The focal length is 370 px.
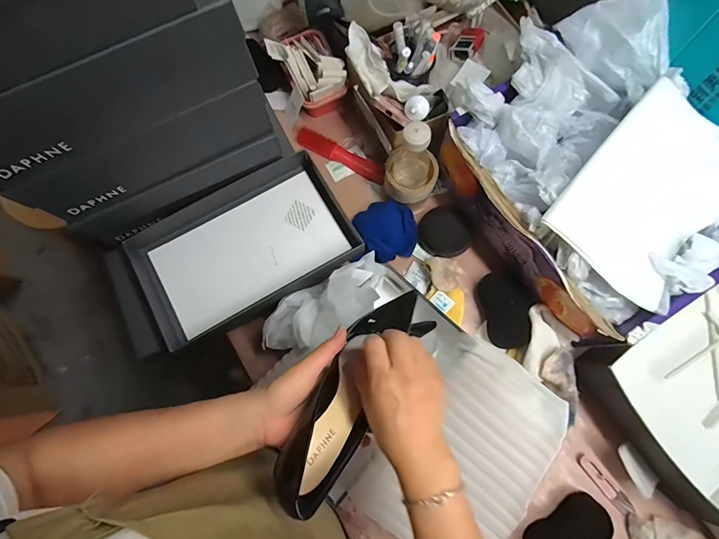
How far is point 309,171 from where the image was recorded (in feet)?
1.95

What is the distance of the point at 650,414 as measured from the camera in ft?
2.08

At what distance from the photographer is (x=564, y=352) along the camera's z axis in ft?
1.82

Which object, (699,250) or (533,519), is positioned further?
(533,519)

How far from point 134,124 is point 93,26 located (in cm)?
11.2

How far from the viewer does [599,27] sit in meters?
0.52

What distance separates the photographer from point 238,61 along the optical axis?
15.38 inches

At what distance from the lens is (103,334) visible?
1360 millimetres

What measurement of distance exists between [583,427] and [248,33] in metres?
0.97

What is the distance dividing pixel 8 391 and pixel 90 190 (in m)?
1.04

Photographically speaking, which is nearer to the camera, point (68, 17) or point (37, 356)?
point (68, 17)

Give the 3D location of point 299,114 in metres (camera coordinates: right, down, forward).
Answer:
(-0.118, -0.302, 0.711)

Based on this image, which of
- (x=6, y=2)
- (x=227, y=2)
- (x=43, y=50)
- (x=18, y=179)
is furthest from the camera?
(x=18, y=179)

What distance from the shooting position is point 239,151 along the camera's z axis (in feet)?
1.70

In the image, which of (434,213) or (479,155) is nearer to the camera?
(479,155)

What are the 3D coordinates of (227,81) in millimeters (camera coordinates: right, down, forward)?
(-147, -210, 405)

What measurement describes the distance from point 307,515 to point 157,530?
109 mm

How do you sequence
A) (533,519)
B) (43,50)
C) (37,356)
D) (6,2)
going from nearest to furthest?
(6,2)
(43,50)
(533,519)
(37,356)

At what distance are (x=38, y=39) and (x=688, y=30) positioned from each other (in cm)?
72.3

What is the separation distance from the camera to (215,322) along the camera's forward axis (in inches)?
20.29

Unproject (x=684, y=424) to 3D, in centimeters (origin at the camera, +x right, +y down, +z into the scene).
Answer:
(52.6, 25.0, 59.2)

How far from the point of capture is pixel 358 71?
2.076ft

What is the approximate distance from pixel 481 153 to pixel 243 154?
34.8cm
